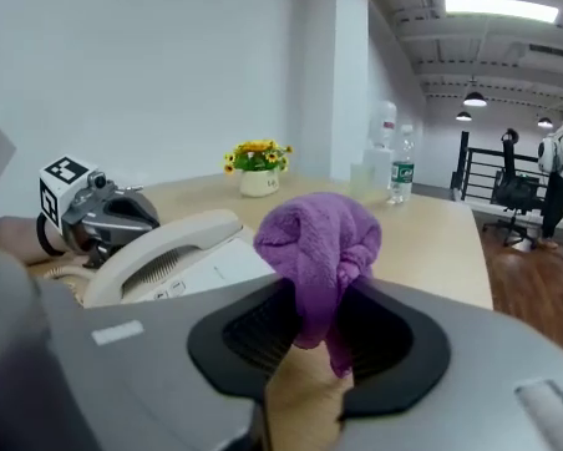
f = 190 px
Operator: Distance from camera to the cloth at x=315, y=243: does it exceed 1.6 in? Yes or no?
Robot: yes
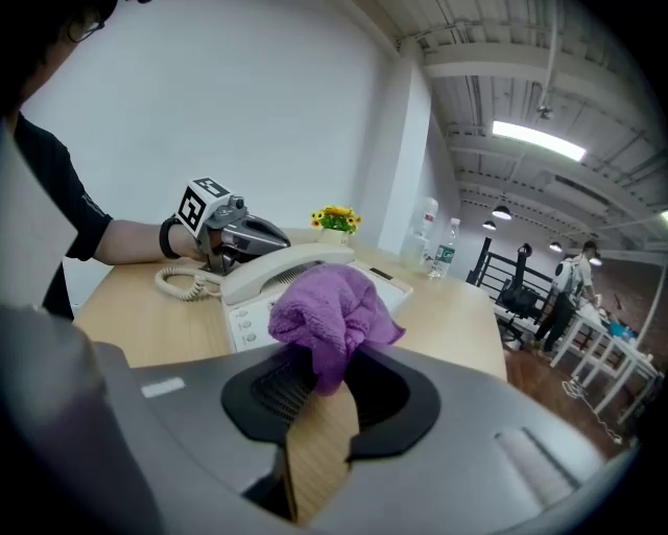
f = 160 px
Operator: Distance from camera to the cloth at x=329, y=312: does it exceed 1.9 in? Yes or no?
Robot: yes
